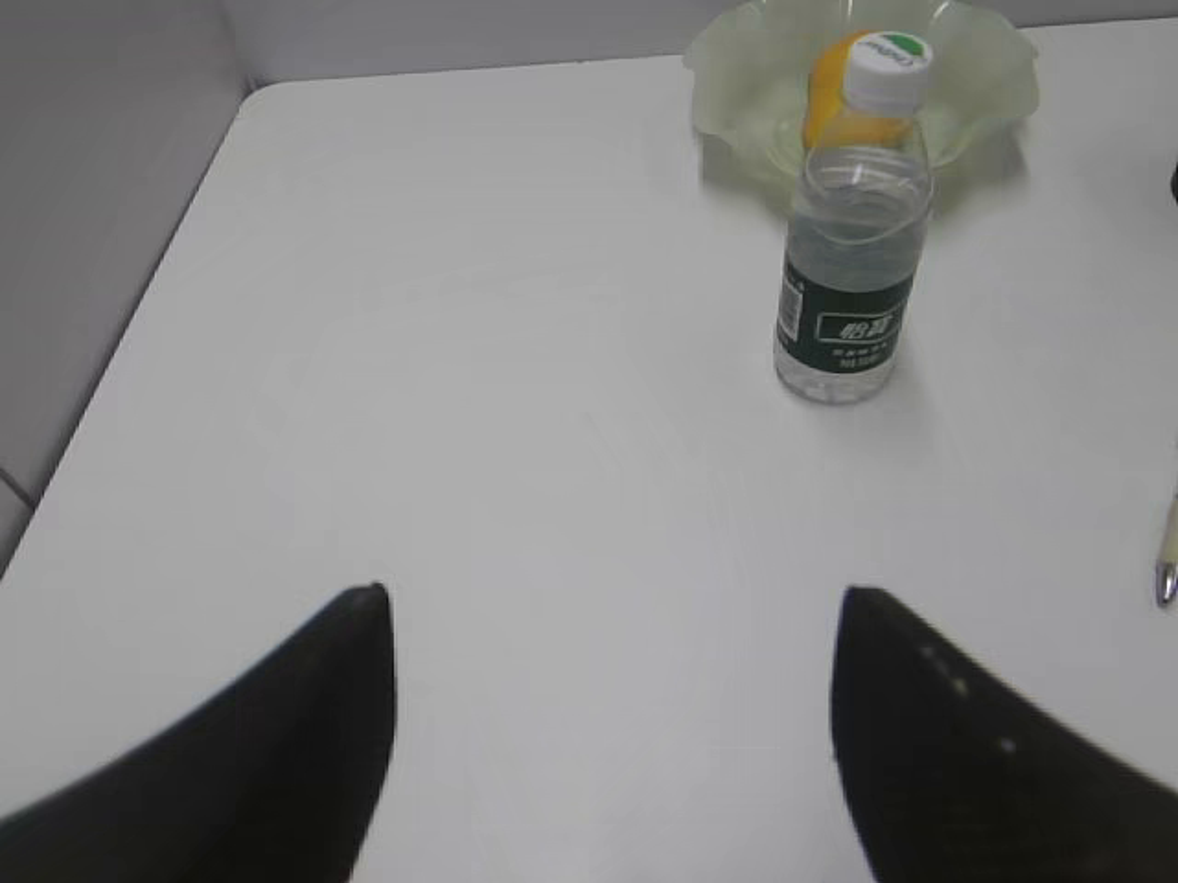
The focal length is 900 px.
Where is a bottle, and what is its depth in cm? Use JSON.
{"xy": [866, 183], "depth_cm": 35.5}
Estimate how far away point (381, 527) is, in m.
0.417
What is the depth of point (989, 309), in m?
0.476
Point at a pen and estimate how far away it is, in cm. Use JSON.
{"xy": [1167, 560], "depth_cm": 36.4}
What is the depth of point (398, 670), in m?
0.370
